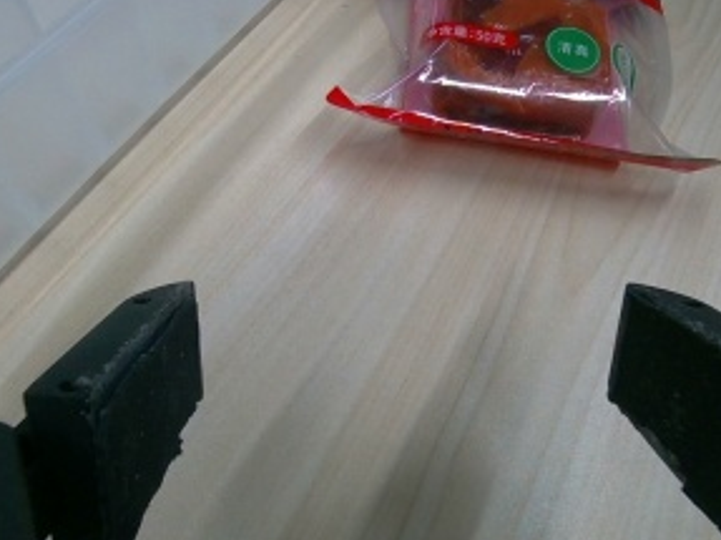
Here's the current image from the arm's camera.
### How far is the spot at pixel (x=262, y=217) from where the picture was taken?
~15.8cm.

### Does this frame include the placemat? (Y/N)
N.

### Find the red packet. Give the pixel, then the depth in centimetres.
(x=523, y=64), 17.0cm

